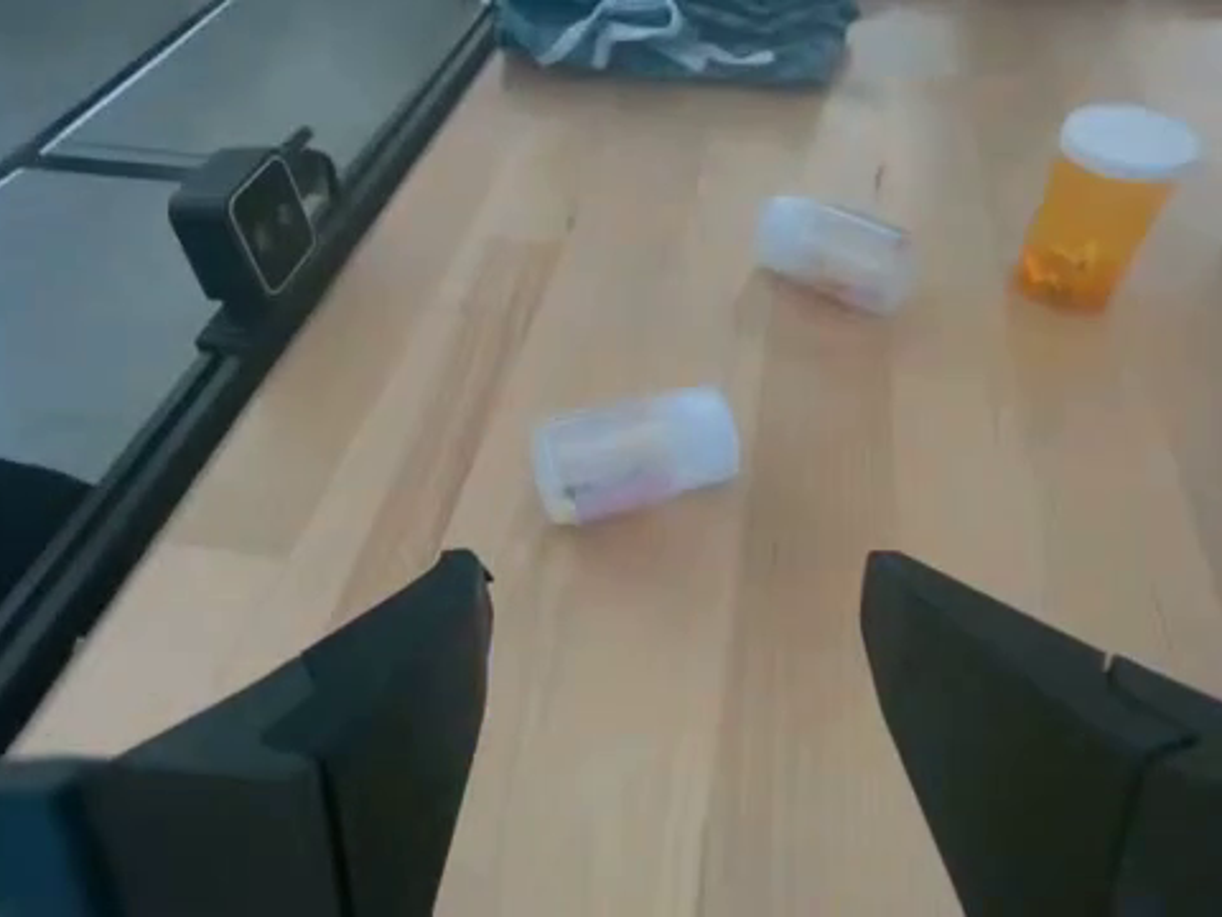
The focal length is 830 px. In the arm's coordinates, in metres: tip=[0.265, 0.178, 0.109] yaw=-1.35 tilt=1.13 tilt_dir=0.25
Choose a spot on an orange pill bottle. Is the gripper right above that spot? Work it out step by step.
Orange pill bottle: at (1083, 210)
Going straight down, the gripper lands at: (689, 881)
Error right in the picture ≈ 0.154 m
Error up in the picture ≈ 0.210 m
Picture right, in the arm's axes = (cos(yaw), sin(yaw)) = (cos(-1.35), sin(-1.35)) = (0.219, -0.976)
Picture up, in the arm's axes = (-sin(yaw), cos(yaw)) = (0.976, 0.219)
Move = error right · picture right + error up · picture up = 0.154 · (0.219, -0.976) + 0.210 · (0.976, 0.219) = (0.239, -0.104) m
New position = tip + move = (0.265, 0.178) + (0.239, -0.104) = (0.504, 0.074) m
Distance to move = √(0.239² + (-0.104)²) = 0.261 m
Lined up (within 0.02 m)? 0.261 ≥ 0.02, so no
